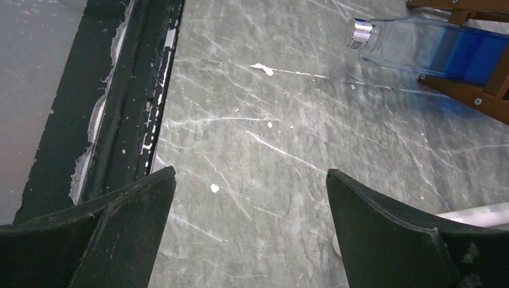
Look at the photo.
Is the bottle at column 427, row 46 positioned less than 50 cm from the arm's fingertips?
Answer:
Yep.
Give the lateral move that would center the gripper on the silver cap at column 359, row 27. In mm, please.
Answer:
Just about 123 mm right.
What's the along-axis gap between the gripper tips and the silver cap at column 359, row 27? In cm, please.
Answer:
About 21.9 cm.
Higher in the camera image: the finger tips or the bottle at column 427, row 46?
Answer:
In the camera image, the bottle at column 427, row 46 appears higher than the finger tips.
